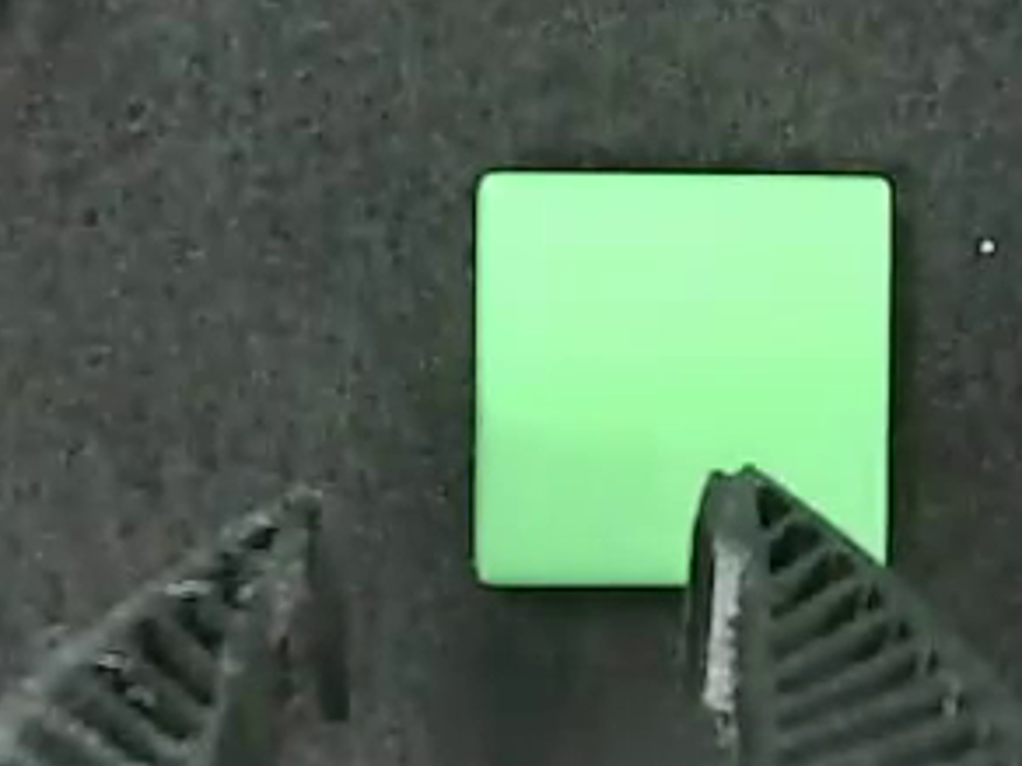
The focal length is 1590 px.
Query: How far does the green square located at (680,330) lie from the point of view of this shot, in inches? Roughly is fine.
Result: 5 inches
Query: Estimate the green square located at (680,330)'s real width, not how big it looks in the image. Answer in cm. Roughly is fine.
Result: 4 centimetres
